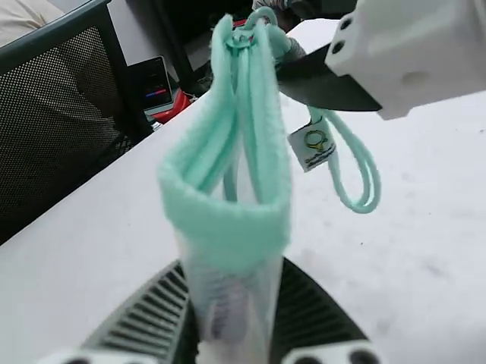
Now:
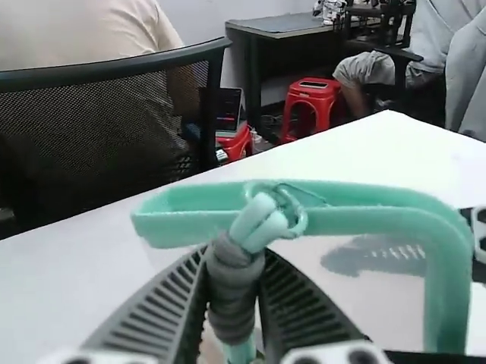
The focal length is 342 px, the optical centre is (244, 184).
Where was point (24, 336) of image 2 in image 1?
out of view
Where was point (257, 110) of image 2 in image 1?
[191, 76]
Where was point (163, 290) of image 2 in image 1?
on the gripper
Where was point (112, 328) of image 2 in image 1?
on the gripper
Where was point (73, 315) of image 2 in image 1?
[38, 338]
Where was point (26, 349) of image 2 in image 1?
out of view
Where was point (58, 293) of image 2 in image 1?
[19, 322]
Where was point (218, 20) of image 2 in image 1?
out of view
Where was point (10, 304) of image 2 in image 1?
out of view
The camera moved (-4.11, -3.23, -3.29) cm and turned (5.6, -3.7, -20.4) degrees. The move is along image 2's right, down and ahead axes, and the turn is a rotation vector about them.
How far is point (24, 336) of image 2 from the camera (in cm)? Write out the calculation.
Match in image 1: out of view, so can't triangulate
Estimated depth: about 34.6 cm
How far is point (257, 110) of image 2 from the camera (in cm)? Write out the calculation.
Match in image 1: (191, 76)
Lens distortion: small
Without the rotation = (191, 76) rotated by (-5.6, 3.7, 20.4) degrees = (248, 104)
Parallax in x = 248 - 257 = -9 px, too small to triangulate
Estimated depth: about 218.0 cm
